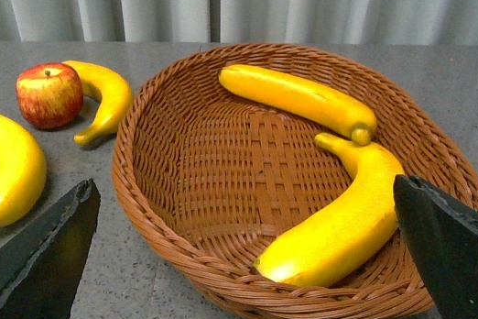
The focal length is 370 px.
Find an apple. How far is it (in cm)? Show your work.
Pixel: (49, 88)
Opposite edges: (45, 63), (54, 127)
Span in pixels = sqrt((54 - 45)^2 + (127 - 63)^2) = 65 px
True span ≈ 7.0 cm
Distance from the camera = focal length * true span / span in pixels = 370 * 7.0 / 65 = 39.8 cm
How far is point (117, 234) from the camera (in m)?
0.280
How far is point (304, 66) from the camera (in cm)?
42.6
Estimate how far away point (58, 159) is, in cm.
36.1
